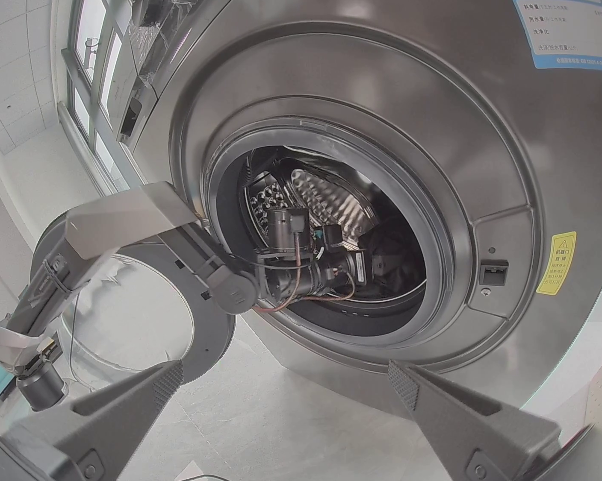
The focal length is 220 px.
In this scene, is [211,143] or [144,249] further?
[144,249]

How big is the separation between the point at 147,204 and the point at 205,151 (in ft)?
0.301

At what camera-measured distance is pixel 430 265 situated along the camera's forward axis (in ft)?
0.573

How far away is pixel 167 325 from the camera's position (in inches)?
14.81

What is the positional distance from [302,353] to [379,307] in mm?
223

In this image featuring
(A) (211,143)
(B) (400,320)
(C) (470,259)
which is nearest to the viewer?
(C) (470,259)

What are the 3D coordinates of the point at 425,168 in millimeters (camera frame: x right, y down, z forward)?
(84, -49, 138)

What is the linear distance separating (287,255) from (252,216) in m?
0.158

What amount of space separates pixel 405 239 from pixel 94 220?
462 mm

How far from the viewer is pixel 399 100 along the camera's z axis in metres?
0.117

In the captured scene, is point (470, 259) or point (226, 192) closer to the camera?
point (470, 259)

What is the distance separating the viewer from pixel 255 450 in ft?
1.453

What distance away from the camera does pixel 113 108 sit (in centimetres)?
26.9

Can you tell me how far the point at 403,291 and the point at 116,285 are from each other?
0.505 metres

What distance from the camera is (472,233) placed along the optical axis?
14.2cm

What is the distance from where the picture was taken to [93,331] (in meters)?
0.325

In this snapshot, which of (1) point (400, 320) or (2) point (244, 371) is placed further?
(2) point (244, 371)

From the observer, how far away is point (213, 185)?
0.874 ft

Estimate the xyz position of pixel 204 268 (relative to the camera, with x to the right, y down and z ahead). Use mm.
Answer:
(-115, 33, 248)

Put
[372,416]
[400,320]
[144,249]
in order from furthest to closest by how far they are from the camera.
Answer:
[372,416] > [144,249] > [400,320]

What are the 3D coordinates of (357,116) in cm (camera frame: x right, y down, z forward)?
(3.9, -8.5, 14.0)

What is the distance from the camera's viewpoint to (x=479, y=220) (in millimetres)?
134

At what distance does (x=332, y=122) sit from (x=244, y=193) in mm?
243
